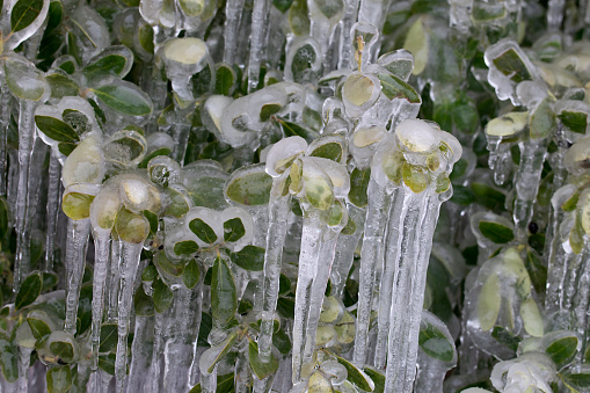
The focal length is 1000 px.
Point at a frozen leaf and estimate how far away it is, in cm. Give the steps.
Location: (223, 292)
Edges: (220, 257), (225, 324)
Apparent size = sqrt((225 - 220)^2 + (324 - 257)^2) = 67 px
Physical size: about 4.3 cm
Depth = focal length * physical size / apparent size = 1000 * 4.3 / 67 = 64.2 cm
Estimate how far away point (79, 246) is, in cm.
66.5
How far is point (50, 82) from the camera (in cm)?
70.1
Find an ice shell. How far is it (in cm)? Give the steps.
Location: (85, 162)
Edges: (66, 186), (100, 137)
Apparent size = sqrt((100 - 66)^2 + (186 - 137)^2) = 60 px
Physical size: about 3.9 cm
Depth = focal length * physical size / apparent size = 1000 * 3.9 / 60 = 65.0 cm
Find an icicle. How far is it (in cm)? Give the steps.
Location: (23, 188)
Edges: (16, 290), (26, 100)
Apparent size = sqrt((26 - 16)^2 + (290 - 100)^2) = 190 px
Physical size: about 13.5 cm
Depth = focal length * physical size / apparent size = 1000 * 13.5 / 190 = 71.1 cm
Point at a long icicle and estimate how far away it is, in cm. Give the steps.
Location: (369, 263)
Edges: (359, 363), (378, 184)
Apparent size = sqrt((378 - 359)^2 + (363 - 184)^2) = 180 px
Physical size: about 11.6 cm
Depth = focal length * physical size / apparent size = 1000 * 11.6 / 180 = 64.4 cm
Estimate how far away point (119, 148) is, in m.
0.671
